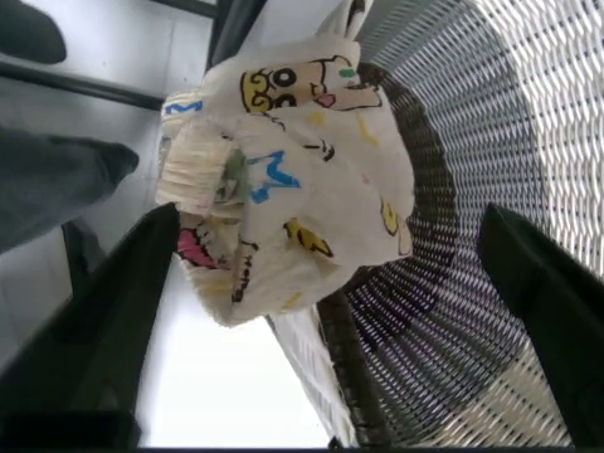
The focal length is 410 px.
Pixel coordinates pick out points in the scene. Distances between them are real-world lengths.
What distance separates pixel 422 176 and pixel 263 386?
0.424 m

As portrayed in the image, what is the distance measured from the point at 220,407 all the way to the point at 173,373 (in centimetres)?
9.9

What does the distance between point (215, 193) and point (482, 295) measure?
44.6 cm

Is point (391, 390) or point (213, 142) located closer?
point (213, 142)

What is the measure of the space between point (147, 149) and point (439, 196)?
1.369 feet

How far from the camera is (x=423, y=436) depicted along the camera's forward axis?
442mm

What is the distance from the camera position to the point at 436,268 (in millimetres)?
588

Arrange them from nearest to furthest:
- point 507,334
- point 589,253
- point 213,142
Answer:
point 213,142
point 589,253
point 507,334

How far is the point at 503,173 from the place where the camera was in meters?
0.443

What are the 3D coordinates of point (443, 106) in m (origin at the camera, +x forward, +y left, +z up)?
(0.486, -0.168, 0.143)

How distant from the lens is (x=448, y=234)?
0.568 meters

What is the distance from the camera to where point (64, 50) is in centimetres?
52.8

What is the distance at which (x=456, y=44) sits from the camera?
0.414 m

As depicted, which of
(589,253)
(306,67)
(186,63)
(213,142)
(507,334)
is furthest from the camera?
(186,63)

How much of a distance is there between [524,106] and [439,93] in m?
0.114

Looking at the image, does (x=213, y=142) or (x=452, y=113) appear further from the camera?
(x=452, y=113)

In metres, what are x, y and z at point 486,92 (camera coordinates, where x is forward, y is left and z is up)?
(0.417, -0.188, 0.137)

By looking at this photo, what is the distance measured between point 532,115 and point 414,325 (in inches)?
12.13

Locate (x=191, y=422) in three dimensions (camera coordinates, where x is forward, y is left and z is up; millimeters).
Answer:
(653, 178, -316)

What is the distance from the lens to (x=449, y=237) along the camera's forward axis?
0.566 meters

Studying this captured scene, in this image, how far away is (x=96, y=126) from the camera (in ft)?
1.813

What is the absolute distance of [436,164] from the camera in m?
0.554

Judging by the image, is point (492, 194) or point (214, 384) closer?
point (492, 194)
